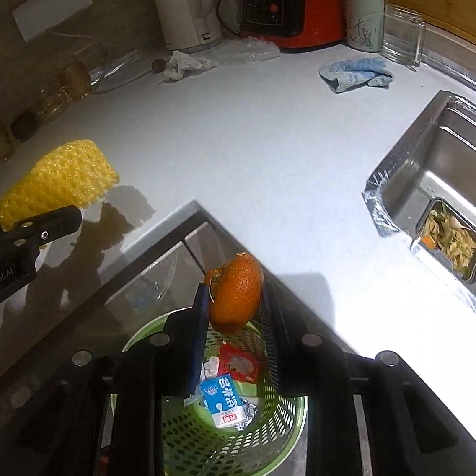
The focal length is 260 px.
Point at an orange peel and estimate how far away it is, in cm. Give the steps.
Position in the image: (236, 297)
Endpoints: (230, 259), (241, 326)
Apparent size = sqrt((241 - 230)^2 + (326 - 259)^2) = 68 px
True size ≈ 3.2 cm
Depth = focal length * true size / apparent size = 260 * 3.2 / 68 = 12.2 cm
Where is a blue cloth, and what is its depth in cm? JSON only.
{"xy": [357, 71], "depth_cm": 30.9}
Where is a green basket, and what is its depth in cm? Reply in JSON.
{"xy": [192, 444], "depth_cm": 35.3}
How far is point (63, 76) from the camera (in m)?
0.454
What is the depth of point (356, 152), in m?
0.247
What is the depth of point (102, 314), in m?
0.257
